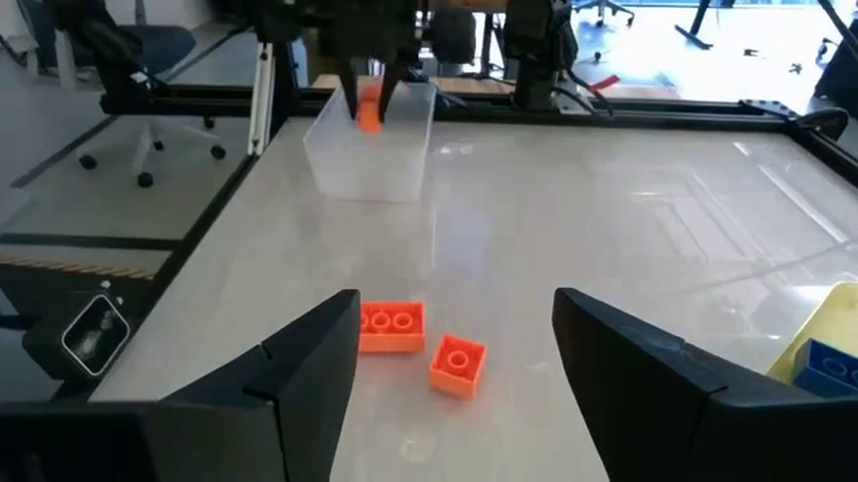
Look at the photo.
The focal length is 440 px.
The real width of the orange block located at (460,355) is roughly 0.03 metres.
